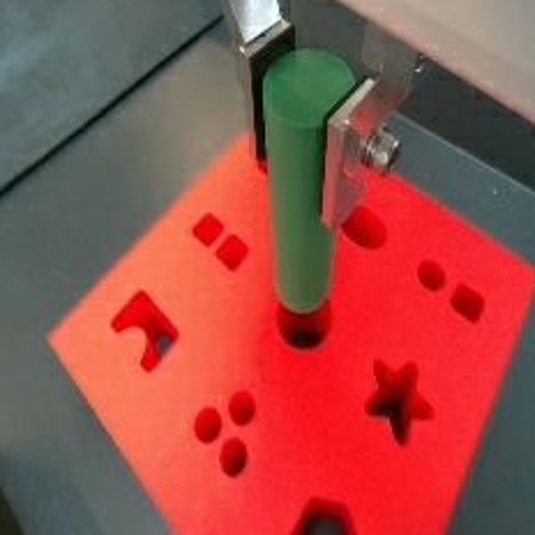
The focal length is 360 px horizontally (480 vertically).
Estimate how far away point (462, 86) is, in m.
0.329
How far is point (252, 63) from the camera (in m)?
0.125
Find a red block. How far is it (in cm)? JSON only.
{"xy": [430, 381], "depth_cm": 20.4}
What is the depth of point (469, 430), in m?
0.191
